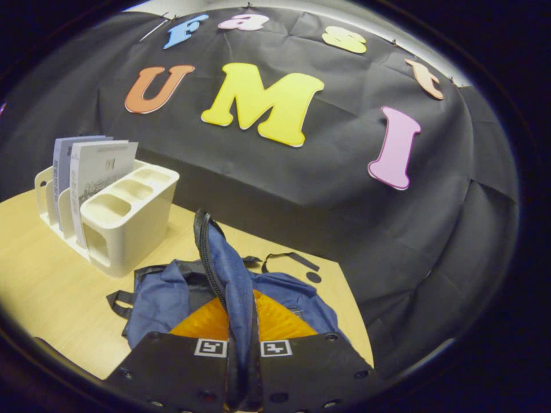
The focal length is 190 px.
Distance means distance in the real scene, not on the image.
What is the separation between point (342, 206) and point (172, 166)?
591 mm

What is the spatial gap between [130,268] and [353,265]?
70.8 cm

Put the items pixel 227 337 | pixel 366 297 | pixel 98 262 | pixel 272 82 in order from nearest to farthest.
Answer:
pixel 227 337, pixel 98 262, pixel 272 82, pixel 366 297

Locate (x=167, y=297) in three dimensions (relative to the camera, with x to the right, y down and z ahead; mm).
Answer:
(-172, 170, 239)

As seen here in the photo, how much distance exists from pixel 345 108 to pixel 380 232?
476 mm

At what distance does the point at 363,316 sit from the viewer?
63.2 cm

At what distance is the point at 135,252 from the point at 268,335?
331mm

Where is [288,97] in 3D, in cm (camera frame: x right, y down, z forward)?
(6.1, -39.7, 51.5)

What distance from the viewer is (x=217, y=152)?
56.6cm

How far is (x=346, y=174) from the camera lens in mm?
539

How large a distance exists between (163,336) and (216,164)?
582 mm

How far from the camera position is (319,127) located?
527mm

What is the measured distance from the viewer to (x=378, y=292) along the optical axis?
60.5cm

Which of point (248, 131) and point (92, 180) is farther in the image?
point (248, 131)

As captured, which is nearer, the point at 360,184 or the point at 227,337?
the point at 227,337

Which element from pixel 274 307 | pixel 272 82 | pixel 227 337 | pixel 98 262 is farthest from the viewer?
pixel 272 82

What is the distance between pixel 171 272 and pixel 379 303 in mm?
784

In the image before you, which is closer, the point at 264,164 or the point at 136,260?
the point at 136,260

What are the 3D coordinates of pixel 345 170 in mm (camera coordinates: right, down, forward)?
(216, -125, 538)

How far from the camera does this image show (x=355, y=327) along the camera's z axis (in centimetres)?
35.9

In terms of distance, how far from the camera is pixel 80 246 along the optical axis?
0.233 m

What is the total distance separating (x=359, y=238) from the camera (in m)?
0.614

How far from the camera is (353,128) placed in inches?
20.12
